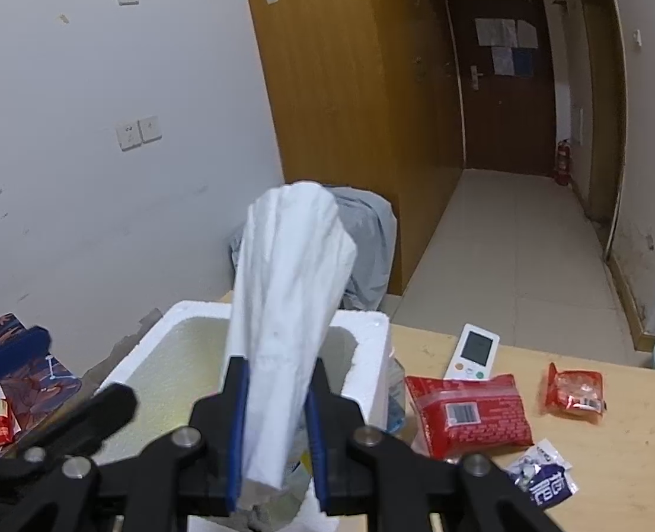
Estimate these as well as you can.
[request] Estimate depth: the blue-white sachet at pixel (544, 475). Use centimetres.
[reply] The distance from the camera to the blue-white sachet at pixel (544, 475) is 23.5 cm.
[request] How much greater is the camera distance to the small red packet at pixel (574, 389) than to the white umbrella at pixel (292, 297) (centimetres)?
[reply] The depth gap between the white umbrella at pixel (292, 297) and the farther small red packet at pixel (574, 389) is 19.3 cm.
[request] i need the depth for the large red snack packet at pixel (470, 413)
Use centimetres.
[reply] Along the camera's viewing axis, the large red snack packet at pixel (470, 413) is 27.5 cm out.
[request] Point (338, 50) is how far from the camera (centimetres)?
[reply] Along the camera's viewing axis, point (338, 50) is 133.8 cm out.
[request] Depth to the screen at pixel (473, 351), please. Use centimetres.
[reply] The screen at pixel (473, 351) sits 38.8 cm from the camera.
[request] Point (386, 82) is how far from the camera (centimetres)?
[reply] The z-distance from the camera to point (386, 82) is 135.3 cm.
[request] Which would the camera see as farther away: point (295, 84) or point (535, 28)?
[reply] Comparing point (295, 84) with point (535, 28), the object at greater depth is point (535, 28).
[request] Distance of the blue-white sachet at pixel (544, 475) relative to the small red packet at pixel (574, 389) (centimetres)?
[reply] Going straight from the small red packet at pixel (574, 389) to the blue-white sachet at pixel (544, 475) covers 10.9 cm.
